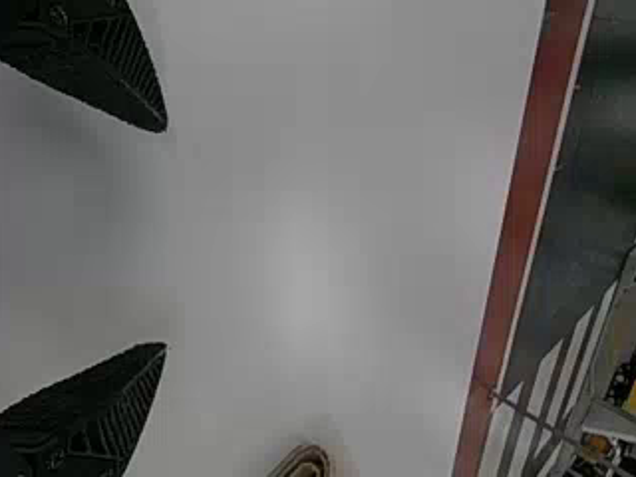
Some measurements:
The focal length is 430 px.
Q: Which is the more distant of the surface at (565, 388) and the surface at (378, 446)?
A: The surface at (565, 388).
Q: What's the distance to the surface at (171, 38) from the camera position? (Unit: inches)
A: ~7.7 inches.
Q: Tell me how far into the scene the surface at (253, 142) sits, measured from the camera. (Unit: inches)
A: ~9.5 inches.
